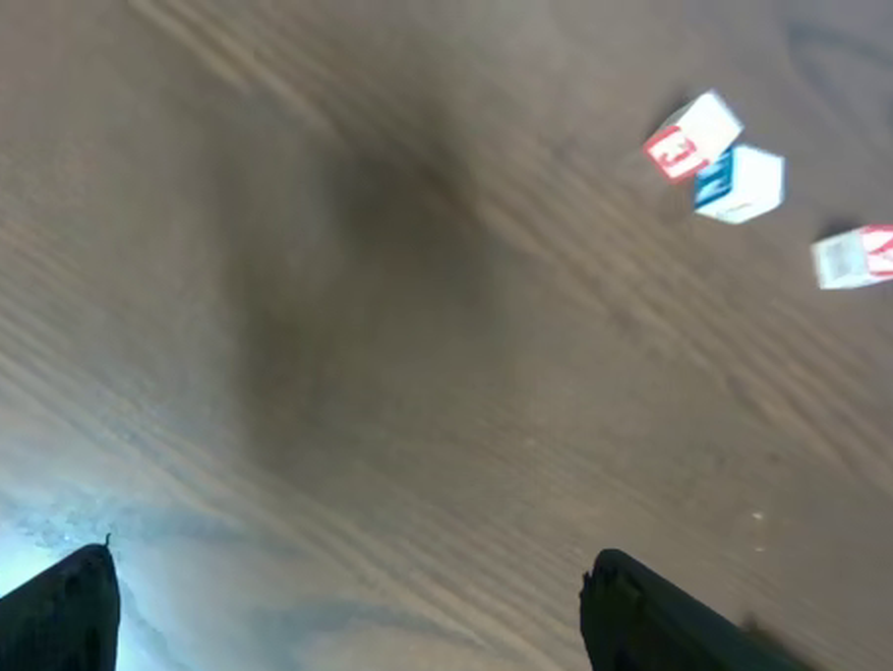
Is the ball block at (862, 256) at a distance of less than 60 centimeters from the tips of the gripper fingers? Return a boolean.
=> True
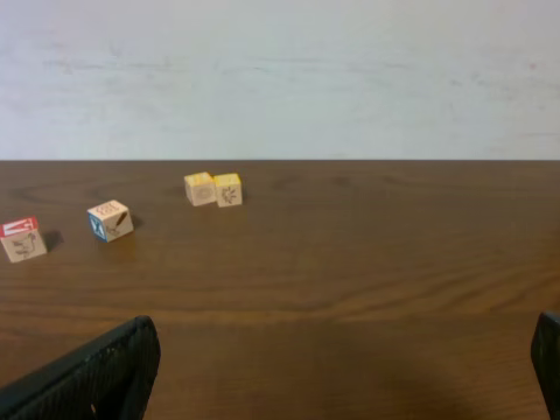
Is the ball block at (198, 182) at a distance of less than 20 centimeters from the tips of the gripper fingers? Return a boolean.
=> False
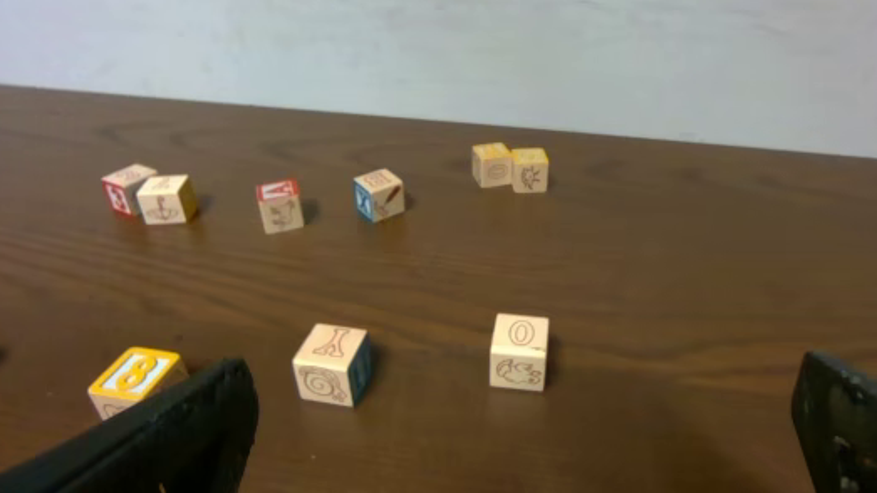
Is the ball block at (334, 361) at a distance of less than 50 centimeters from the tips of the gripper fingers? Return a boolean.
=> True
